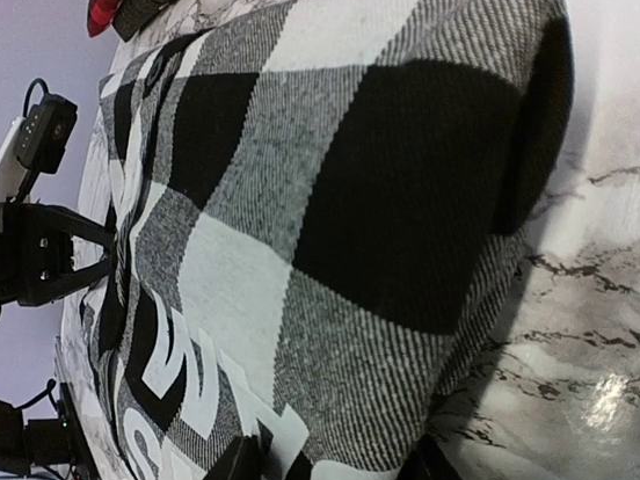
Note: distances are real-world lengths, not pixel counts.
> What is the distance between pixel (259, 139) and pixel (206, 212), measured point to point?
1.0in
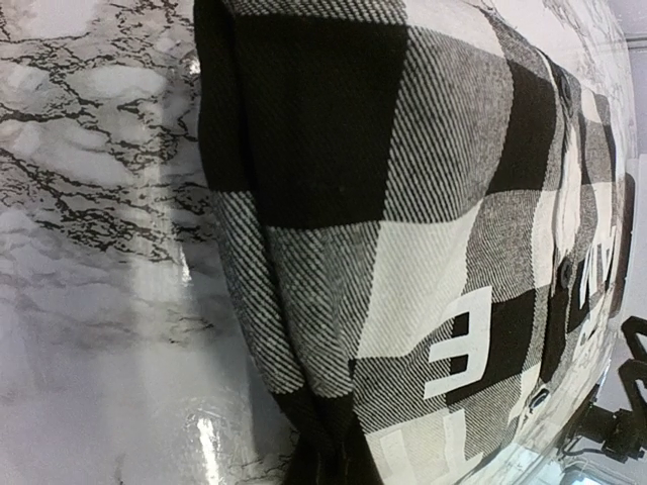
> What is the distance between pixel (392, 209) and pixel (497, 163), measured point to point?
1.5in
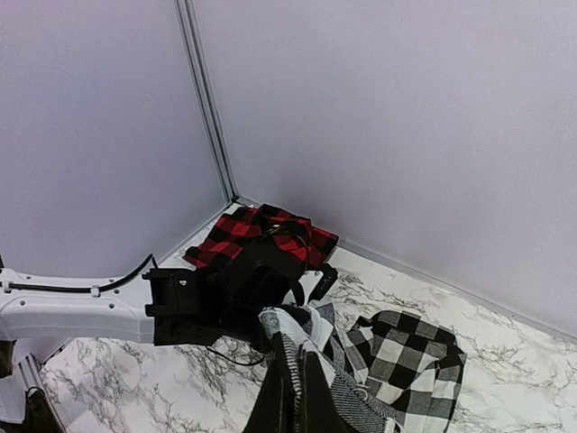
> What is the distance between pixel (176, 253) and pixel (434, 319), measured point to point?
24.5in
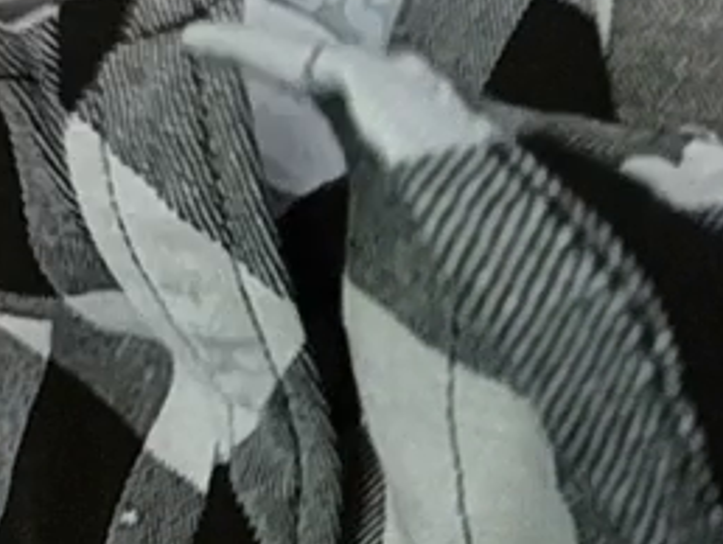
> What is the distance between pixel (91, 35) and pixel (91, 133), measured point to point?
0.6in
